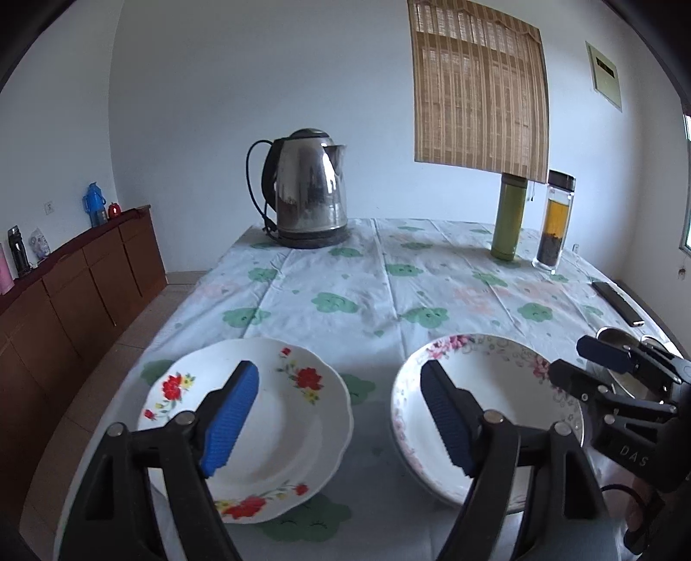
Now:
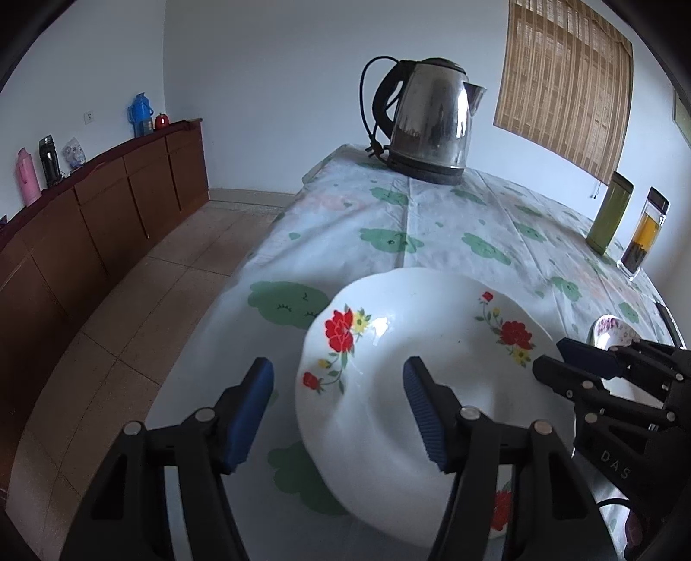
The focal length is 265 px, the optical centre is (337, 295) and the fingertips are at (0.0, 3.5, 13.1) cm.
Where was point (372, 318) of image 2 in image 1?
[196, 378]
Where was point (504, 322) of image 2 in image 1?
[300, 370]
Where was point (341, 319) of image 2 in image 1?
[173, 380]
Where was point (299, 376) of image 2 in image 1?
[142, 412]
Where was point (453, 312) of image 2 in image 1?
[259, 367]
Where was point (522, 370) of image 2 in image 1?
[311, 406]
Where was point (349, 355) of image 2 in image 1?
[177, 401]
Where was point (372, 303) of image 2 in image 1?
[195, 367]
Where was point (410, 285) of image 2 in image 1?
[224, 352]
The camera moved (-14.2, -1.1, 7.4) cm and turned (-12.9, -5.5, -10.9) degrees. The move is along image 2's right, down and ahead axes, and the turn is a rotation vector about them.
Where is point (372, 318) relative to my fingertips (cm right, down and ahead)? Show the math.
Same point in image 1: (196, 378)
Lens distortion: too large to triangulate
Estimated depth: about 16.4 cm
Right of the camera = (x - centre x) * depth / focal length = (372 - 337) * 16.4 / 265 = 2.2 cm
Down from the camera = (y - centre y) * depth / focal length = (318 - 295) * 16.4 / 265 = 1.4 cm
From the fingertips = (right, down, depth) - fingertips = (2.2, 1.4, 16.4) - (0.0, 3.5, 13.1) = (2.2, -2.1, 3.3) cm
If I closed now, would that point be between the fingertips? no
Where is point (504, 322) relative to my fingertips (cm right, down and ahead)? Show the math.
Same point in image 1: (300, 370)
Lens distortion: too large to triangulate
Estimated depth: about 16.7 cm
Right of the camera: about 12.4 cm
Down from the camera: about 2.0 cm
From the fingertips = (right, down, depth) - fingertips = (12.4, 2.0, 16.7) - (0.0, 3.5, 13.1) = (12.4, -1.5, 3.6) cm
If I closed now, would that point be between the fingertips? no
